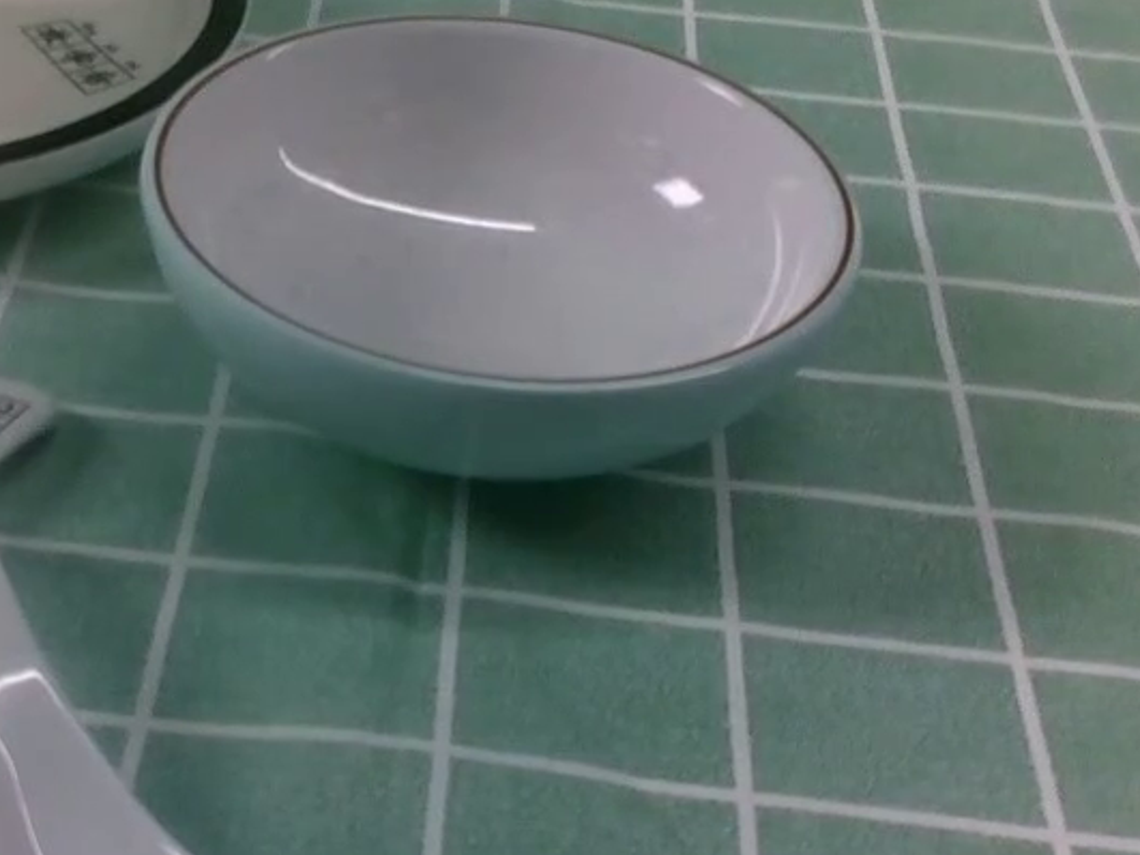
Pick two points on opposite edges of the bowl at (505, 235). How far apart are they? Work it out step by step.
True span: about 12.2 cm
Edge pixels: (155, 248), (857, 248)
Span in the image = 857 - 155 = 702 px
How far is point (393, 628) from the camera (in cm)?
32.6
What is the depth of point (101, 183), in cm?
42.4
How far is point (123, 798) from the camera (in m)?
0.278
